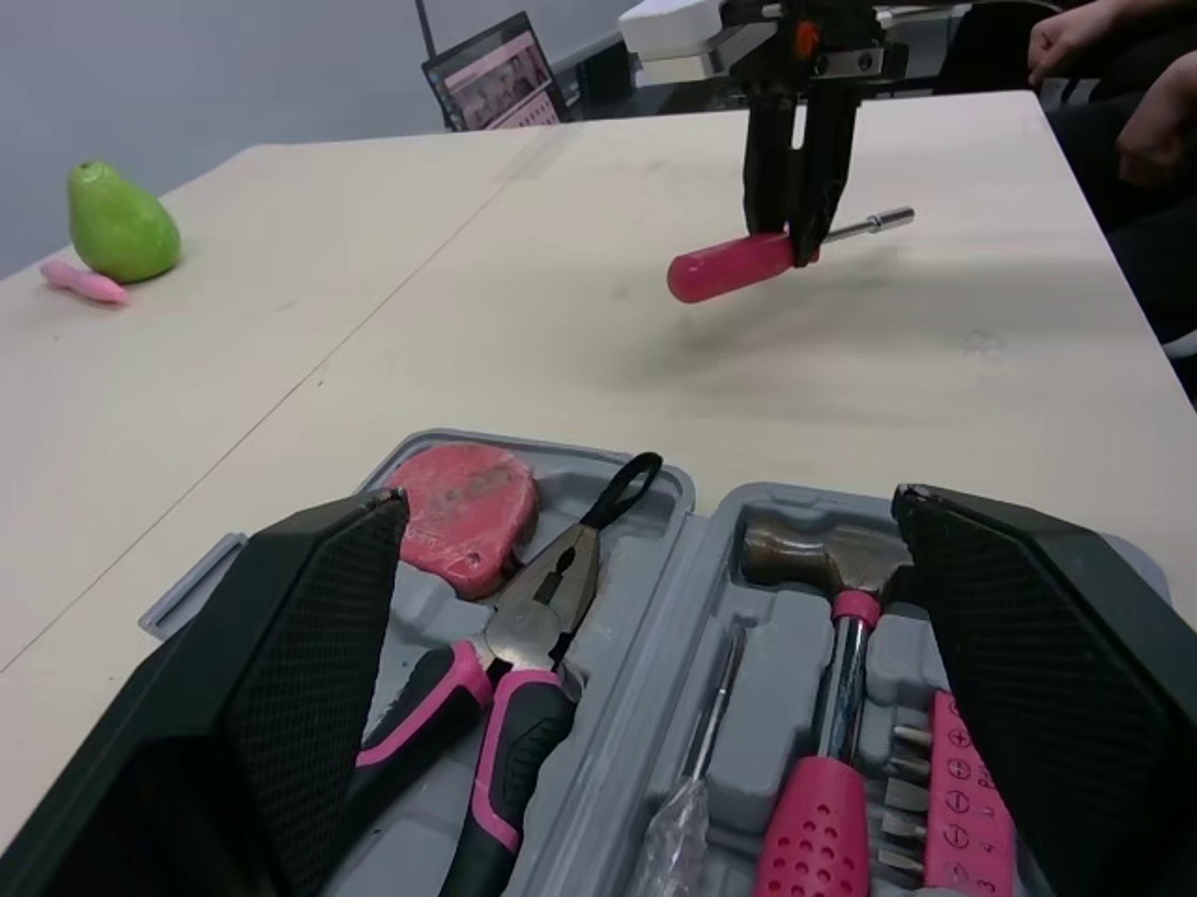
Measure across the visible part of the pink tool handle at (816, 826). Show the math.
Physical span ~ 2.0 cm
Endpoints: (769, 826), (866, 826)
Apparent span = 866 - 769 = 97 px
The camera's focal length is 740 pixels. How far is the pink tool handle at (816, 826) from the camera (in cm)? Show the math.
Depth = focal length * physical span / apparent span = 740 * 2.0 / 97 = 15.3 cm
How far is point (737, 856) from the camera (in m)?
0.16
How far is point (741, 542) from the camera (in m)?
0.23
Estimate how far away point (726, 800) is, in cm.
16.6
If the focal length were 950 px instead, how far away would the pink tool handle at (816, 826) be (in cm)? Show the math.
Depth = focal length * physical span / apparent span = 950 * 2.0 / 97 = 19.6 cm
